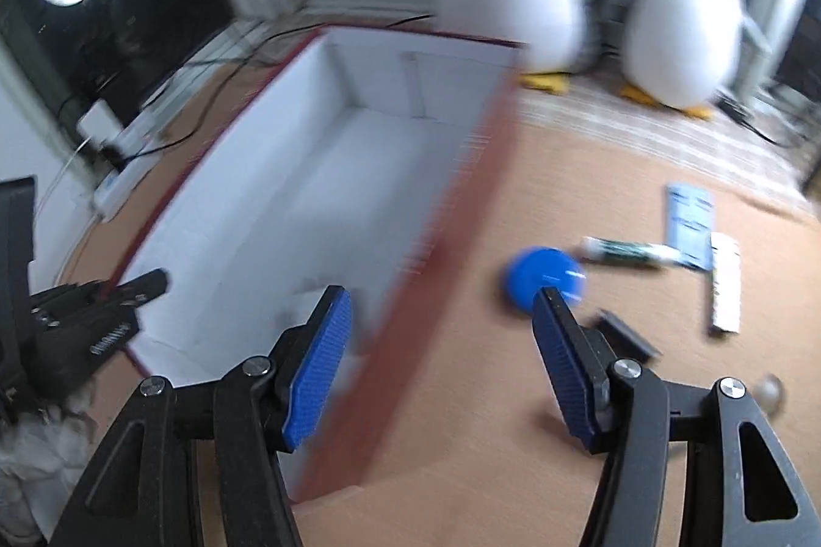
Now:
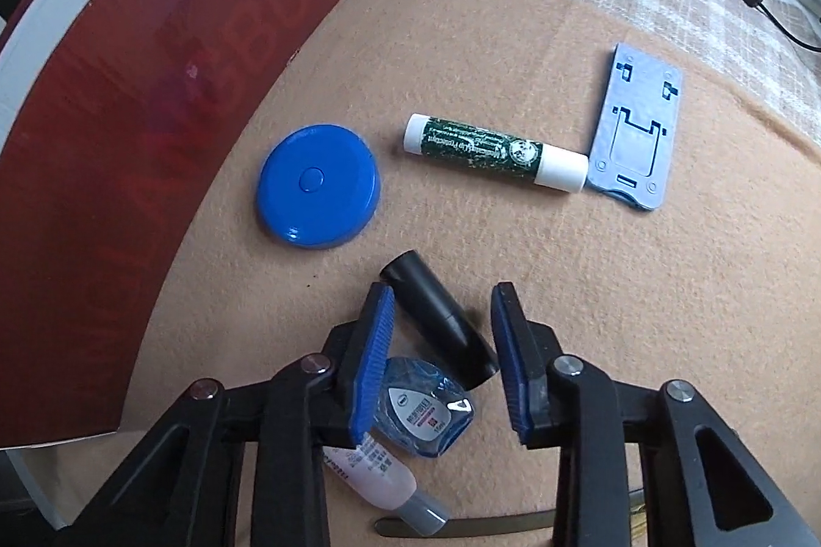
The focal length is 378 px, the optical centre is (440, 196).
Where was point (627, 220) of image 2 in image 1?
[697, 278]
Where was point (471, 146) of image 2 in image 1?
[624, 252]
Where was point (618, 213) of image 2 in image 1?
[692, 275]
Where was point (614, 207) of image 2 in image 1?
[689, 272]
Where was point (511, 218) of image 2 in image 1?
[644, 285]
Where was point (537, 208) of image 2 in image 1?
[655, 278]
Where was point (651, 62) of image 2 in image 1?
[693, 189]
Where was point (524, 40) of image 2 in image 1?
[627, 188]
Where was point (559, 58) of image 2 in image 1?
[646, 196]
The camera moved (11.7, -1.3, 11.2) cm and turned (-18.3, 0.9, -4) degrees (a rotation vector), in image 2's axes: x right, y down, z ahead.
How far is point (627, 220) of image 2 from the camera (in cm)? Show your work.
Same point in image 1: (697, 278)
Lens distortion: too large to triangulate
Estimated depth ≈ 14.0 cm
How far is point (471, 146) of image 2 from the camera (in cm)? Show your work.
Same point in image 1: (624, 252)
Lens distortion: too large to triangulate
Estimated depth ≈ 13.8 cm
